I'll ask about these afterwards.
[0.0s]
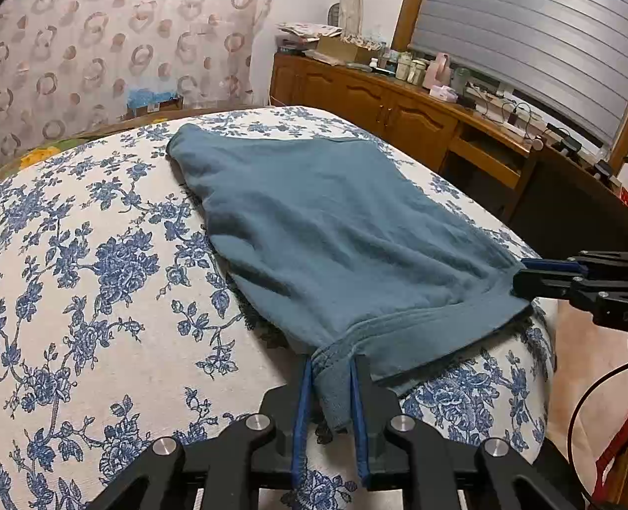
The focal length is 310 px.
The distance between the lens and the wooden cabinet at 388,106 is 1400 millimeters.
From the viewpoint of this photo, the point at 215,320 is 154 millimeters away.
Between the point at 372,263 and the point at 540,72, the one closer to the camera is the point at 372,263.
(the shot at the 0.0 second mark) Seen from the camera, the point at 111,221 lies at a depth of 200 millimeters.
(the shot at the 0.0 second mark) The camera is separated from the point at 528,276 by 170 millimeters.
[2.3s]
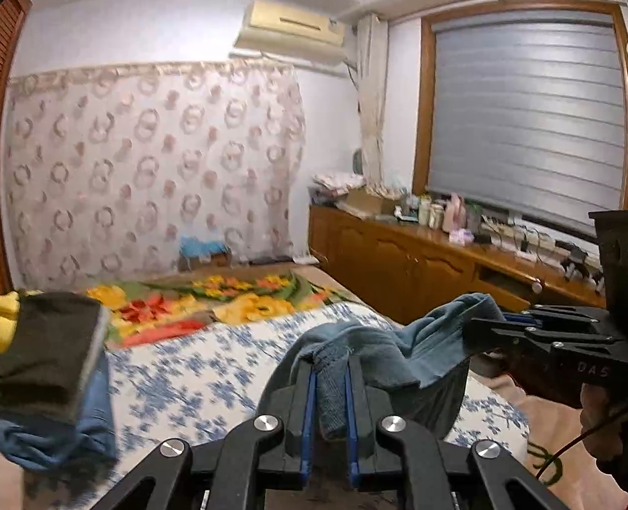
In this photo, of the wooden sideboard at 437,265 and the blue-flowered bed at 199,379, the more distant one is the wooden sideboard.
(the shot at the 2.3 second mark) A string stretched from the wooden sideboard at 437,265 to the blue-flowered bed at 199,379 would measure 1411 millimeters.
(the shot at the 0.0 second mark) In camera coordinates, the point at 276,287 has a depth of 158 millimeters.
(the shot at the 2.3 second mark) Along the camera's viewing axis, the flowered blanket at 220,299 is 1291 millimeters out.
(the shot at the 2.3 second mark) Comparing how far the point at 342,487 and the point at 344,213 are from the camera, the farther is the point at 344,213.
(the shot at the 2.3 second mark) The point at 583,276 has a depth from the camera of 1079 millimeters.
